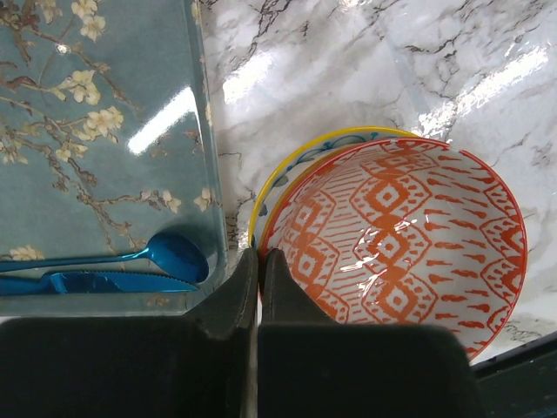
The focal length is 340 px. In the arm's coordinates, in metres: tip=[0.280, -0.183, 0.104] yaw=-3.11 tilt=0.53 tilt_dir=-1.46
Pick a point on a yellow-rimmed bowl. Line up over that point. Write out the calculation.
Yellow-rimmed bowl: pixel (289, 170)
Spot straight below the gripper: (277, 198)
Gap right in the picture ≈ 0.010 m
Gap up in the picture ≈ 0.034 m
Picture right, in the arm's axes = (cos(yaw), sin(yaw)) = (cos(-3.11), sin(-3.11)) = (-1.000, -0.032)
Picture up, in the arm's axes = (-sin(yaw), cos(yaw)) = (0.032, -1.000)
Move = gap right * picture right + gap up * picture up = 0.010 * (-1.000, -0.032) + 0.034 * (0.032, -1.000) = (-0.009, -0.034) m
Goal = tip + move = (0.280, -0.183) + (-0.009, -0.034) = (0.271, -0.217) m
Distance to move = sqrt((-0.009)^2 + (-0.034)^2) = 0.035 m
Lined up before the move (within 0.02 m)? 0.035 >= 0.02, so no
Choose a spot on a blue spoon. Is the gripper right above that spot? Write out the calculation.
Blue spoon: pixel (170, 254)
Spot straight below the gripper: (277, 198)
Gap right in the picture ≈ -0.068 m
Gap up in the picture ≈ -0.032 m
Picture right, in the arm's axes = (cos(yaw), sin(yaw)) = (cos(-3.11), sin(-3.11)) = (-1.000, -0.032)
Picture up, in the arm's axes = (-sin(yaw), cos(yaw)) = (0.032, -1.000)
Move = gap right * picture right + gap up * picture up = -0.068 * (-1.000, -0.032) + (-0.032) * (0.032, -1.000) = (0.067, 0.034) m
Goal = tip + move = (0.280, -0.183) + (0.067, 0.034) = (0.347, -0.149) m
Distance to move = sqrt(0.067^2 + 0.034^2) = 0.075 m
Lined up (within 0.02 m)? 0.075 >= 0.02, so no
